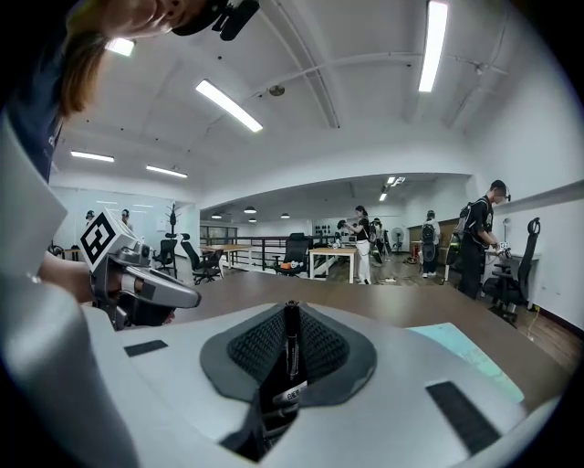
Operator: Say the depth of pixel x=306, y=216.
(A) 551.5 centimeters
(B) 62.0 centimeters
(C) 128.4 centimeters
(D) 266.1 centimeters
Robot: (A)
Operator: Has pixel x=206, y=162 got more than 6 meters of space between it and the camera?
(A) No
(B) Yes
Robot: (A)
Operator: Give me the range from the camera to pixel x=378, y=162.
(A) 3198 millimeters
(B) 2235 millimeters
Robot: (B)
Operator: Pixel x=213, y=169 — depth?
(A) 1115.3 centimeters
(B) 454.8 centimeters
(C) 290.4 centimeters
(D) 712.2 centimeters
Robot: (B)
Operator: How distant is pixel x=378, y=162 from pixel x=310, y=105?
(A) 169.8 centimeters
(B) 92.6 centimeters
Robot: (A)
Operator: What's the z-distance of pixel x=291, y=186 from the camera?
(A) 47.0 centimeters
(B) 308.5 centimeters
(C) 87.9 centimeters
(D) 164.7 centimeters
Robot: (B)
